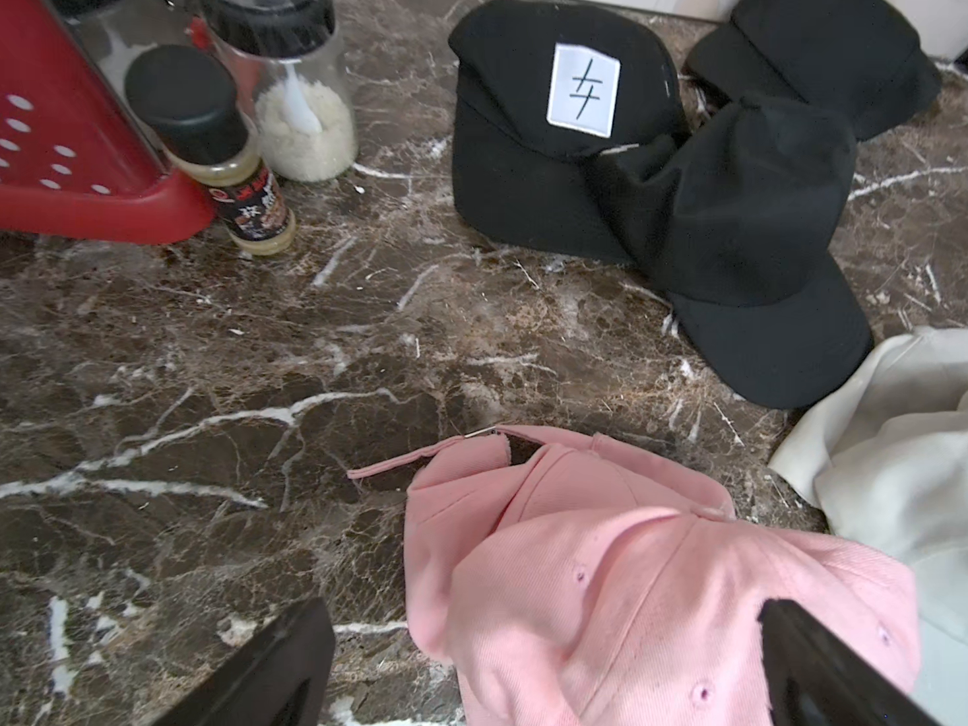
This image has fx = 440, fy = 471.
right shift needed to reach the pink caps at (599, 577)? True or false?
True.
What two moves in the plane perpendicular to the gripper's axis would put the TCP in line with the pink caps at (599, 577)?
2.0 centimetres right, 4.5 centimetres down.
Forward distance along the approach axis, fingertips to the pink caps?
4.6 centimetres.
